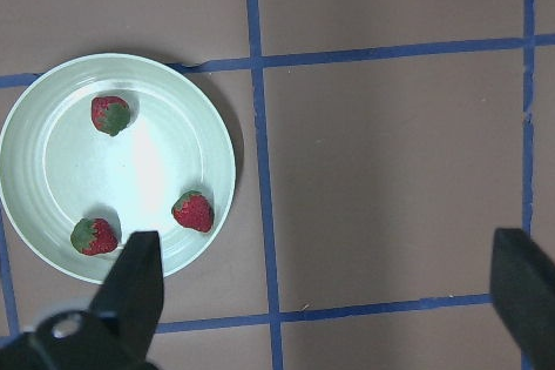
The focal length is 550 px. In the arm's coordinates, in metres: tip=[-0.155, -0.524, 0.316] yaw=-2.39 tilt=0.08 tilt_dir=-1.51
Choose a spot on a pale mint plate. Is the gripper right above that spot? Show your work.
Pale mint plate: pixel (63, 172)
Going straight down, the gripper lands at: (289, 100)
Error right in the image ≈ -0.195 m
Error up in the image ≈ -0.058 m
Image right, in the arm's axes = (cos(yaw), sin(yaw)) = (cos(-2.39), sin(-2.39)) = (-0.731, -0.683)
Image up, in the arm's axes = (-sin(yaw), cos(yaw)) = (0.683, -0.731)
Move = error right × image right + error up × image up = -0.195 × (-0.731, -0.683) + (-0.058) × (0.683, -0.731) = (0.103, 0.176) m
Goal = tip + move = (-0.155, -0.524) + (0.103, 0.176) = (-0.052, -0.348) m
Length of the move = √(0.103² + 0.176²) = 0.204 m
Lined up (within 0.02 m)? 0.204 ≥ 0.02, so no
